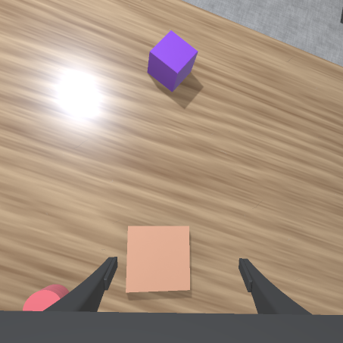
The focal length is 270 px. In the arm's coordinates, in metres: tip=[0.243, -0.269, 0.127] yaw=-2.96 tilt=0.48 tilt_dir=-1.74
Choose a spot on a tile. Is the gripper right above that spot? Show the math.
Tile: at (158, 258)
Going straight down, the gripper lands at: (161, 256)
Offset right in the image ≈ -0.003 m
Offset up in the image ≈ -0.001 m
Image right, in the arm's axes = (cos(yaw), sin(yaw)) = (cos(-2.96), sin(-2.96)) = (-0.984, -0.181)
Image up, in the arm's axes = (-sin(yaw), cos(yaw)) = (0.181, -0.984)
Move = offset right × image right + offset up × image up = -0.003 × (-0.984, -0.181) + (-0.001) × (0.181, -0.984) = (0.003, 0.002) m
Goal = tip + move = (0.243, -0.269) + (0.003, 0.002) = (0.246, -0.267) m
Distance to move = √(0.003² + 0.002²) = 0.004 m
Lined up (within 0.02 m)? 0.004 < 0.02, so yes
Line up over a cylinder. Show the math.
Cylinder: at (45, 297)
Going straight down, the gripper lands at: (161, 256)
Offset right in the image ≈ -0.077 m
Offset up in the image ≈ -0.025 m
Image right, in the arm's axes = (cos(yaw), sin(yaw)) = (cos(-2.96), sin(-2.96)) = (-0.984, -0.181)
Image up, in the arm's axes = (-sin(yaw), cos(yaw)) = (0.181, -0.984)
Move = offset right × image right + offset up × image up = -0.077 × (-0.984, -0.181) + (-0.025) × (0.181, -0.984) = (0.071, 0.039) m
Goal = tip + move = (0.243, -0.269) + (0.071, 0.039) = (0.314, -0.230) m
Distance to move = √(0.071² + 0.039²) = 0.081 m
Lined up to begin with (within 0.02 m)? 0.081 ≥ 0.02, so no
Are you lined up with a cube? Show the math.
Cube: at (171, 60)
Going straight down, the gripper lands at: (161, 256)
Offset right in the image ≈ 0.002 m
Offset up in the image ≈ 0.158 m
Image right, in the arm's axes = (cos(yaw), sin(yaw)) = (cos(-2.96), sin(-2.96)) = (-0.984, -0.181)
Image up, in the arm's axes = (-sin(yaw), cos(yaw)) = (0.181, -0.984)
Move = offset right × image right + offset up × image up = 0.002 × (-0.984, -0.181) + 0.158 × (0.181, -0.984) = (0.027, -0.156) m
Goal = tip + move = (0.243, -0.269) + (0.027, -0.156) = (0.270, -0.425) m
Distance to move = √(0.027² + (-0.156)²) = 0.158 m
Lined up (within 0.02 m)? 0.158 ≥ 0.02, so no
